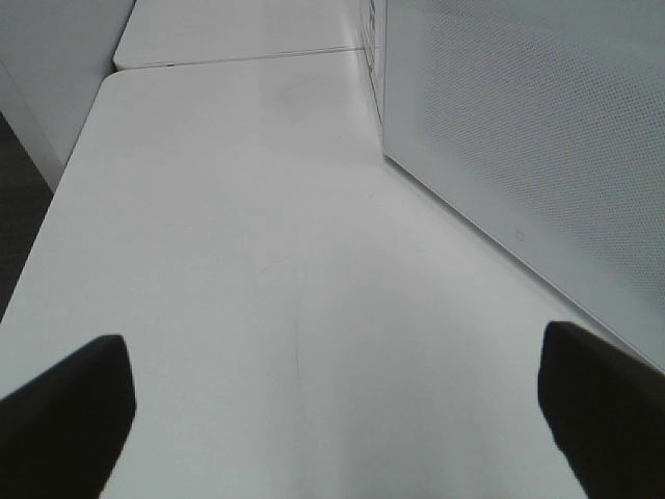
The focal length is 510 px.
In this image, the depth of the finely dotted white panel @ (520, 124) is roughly 36.6 cm.
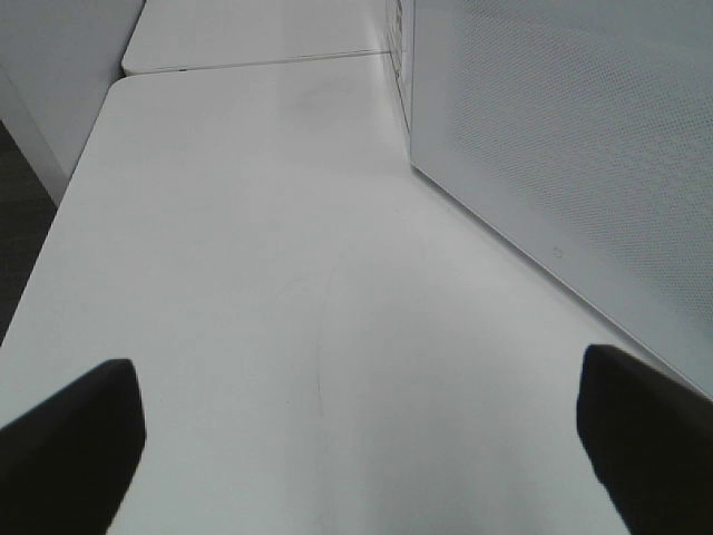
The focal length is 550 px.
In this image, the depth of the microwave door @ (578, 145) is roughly 35.5 cm.
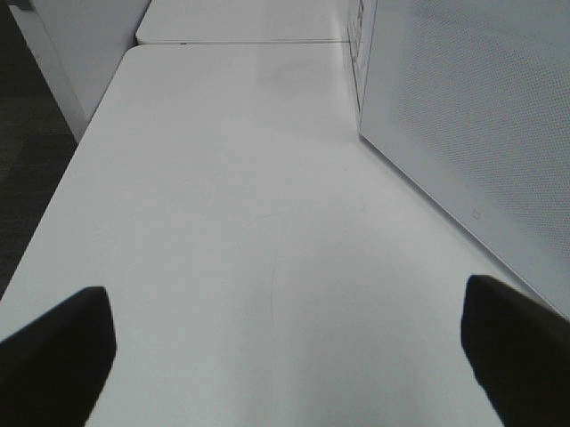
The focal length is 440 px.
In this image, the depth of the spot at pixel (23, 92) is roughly 204.6 cm.
